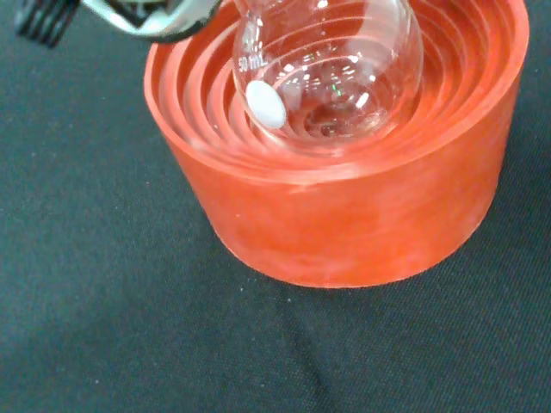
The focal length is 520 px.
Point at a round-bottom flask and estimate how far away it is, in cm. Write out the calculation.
Position in the image: (331, 64)
Edges: (235, 77), (420, 77)
Size in the image = 420 - 235 = 185 px
Physical size: about 4.7 cm
Depth = focal length * physical size / size in the image = 520 * 4.7 / 185 = 13.2 cm
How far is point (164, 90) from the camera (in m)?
0.138
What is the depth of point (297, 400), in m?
0.130
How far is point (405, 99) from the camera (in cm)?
13.6
